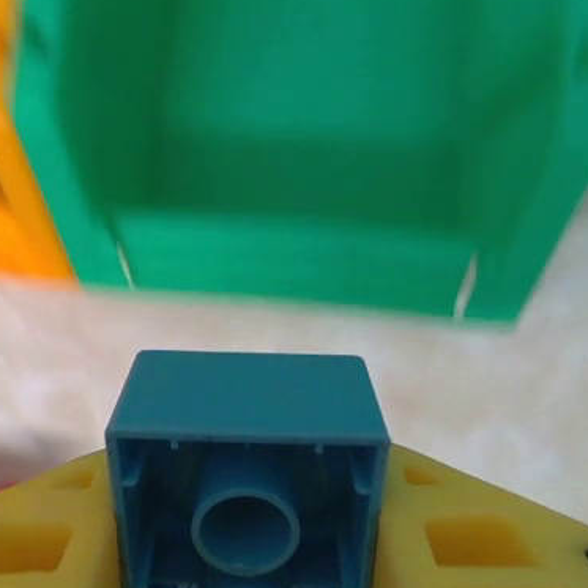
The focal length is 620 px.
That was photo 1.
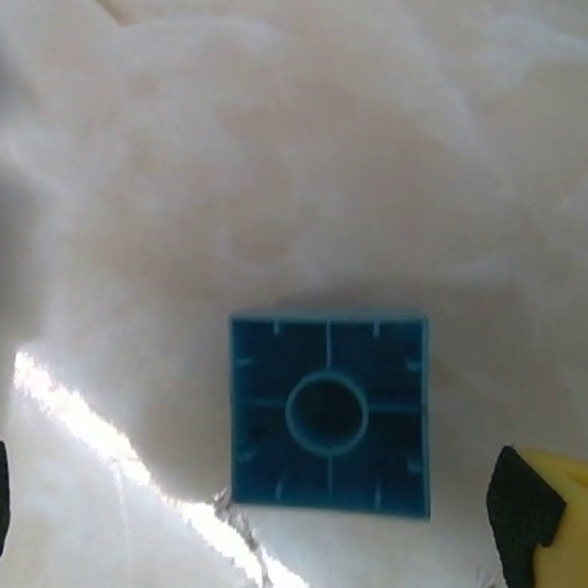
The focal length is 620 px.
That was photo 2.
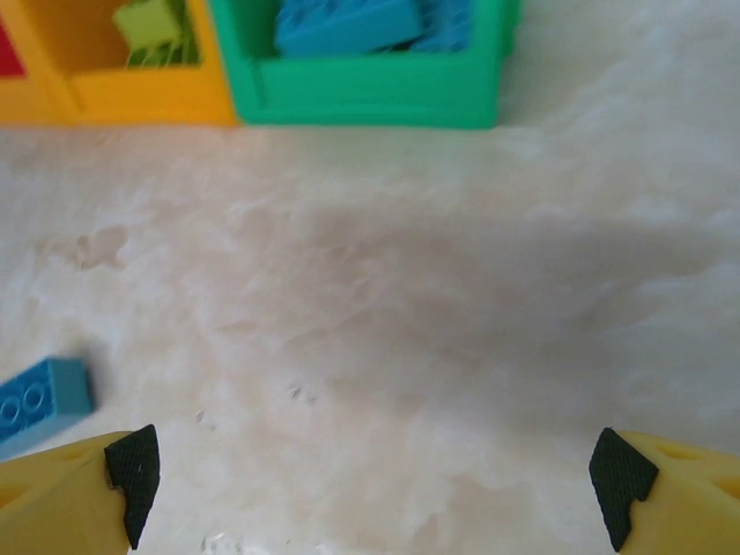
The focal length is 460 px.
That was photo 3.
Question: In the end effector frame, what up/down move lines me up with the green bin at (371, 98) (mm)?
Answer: up 59 mm

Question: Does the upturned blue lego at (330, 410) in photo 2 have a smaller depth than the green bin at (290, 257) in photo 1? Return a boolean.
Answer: true

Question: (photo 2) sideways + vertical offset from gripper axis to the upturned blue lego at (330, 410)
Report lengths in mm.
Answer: right 14 mm; up 1 mm

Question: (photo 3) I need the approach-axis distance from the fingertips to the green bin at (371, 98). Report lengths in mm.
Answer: approximately 137 mm

